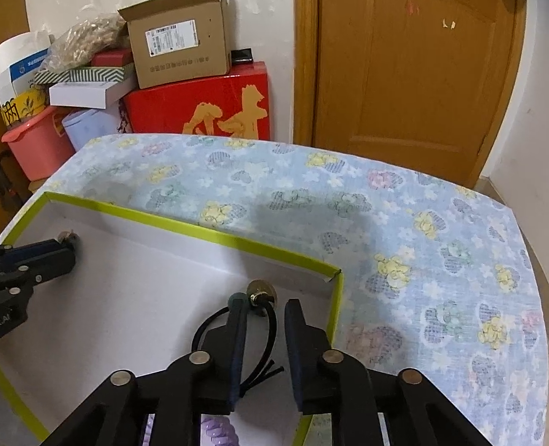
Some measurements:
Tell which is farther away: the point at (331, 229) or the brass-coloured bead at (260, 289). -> point at (331, 229)
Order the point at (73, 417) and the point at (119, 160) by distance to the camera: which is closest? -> point at (73, 417)
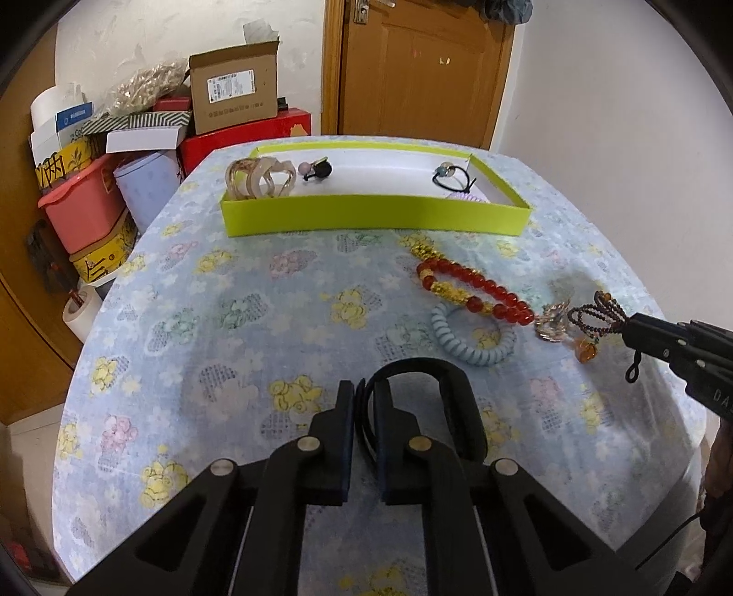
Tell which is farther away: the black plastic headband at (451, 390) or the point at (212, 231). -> point at (212, 231)
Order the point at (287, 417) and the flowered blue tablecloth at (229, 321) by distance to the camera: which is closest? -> point at (287, 417)
